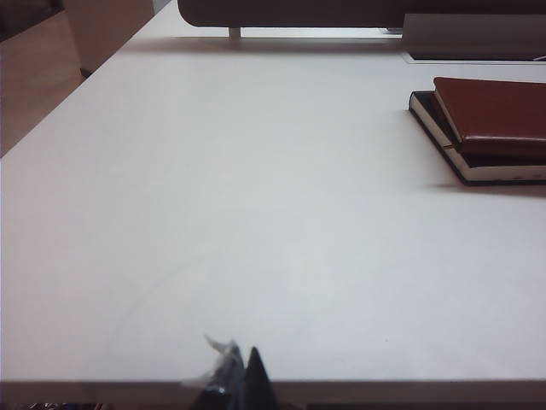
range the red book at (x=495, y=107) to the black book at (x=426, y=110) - 7.1 centimeters.
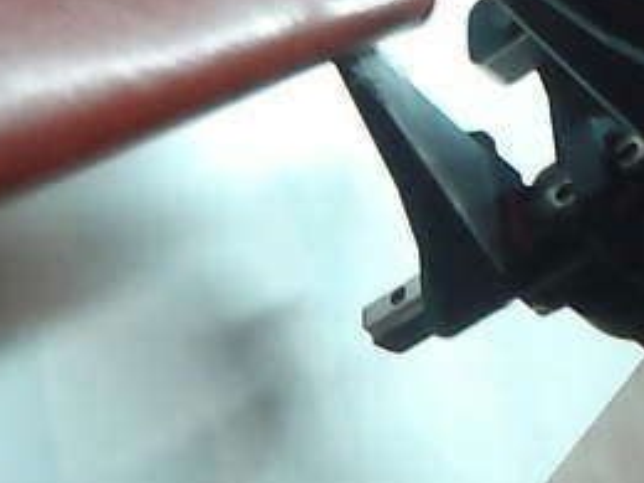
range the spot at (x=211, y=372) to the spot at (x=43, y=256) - 7.1 centimeters.
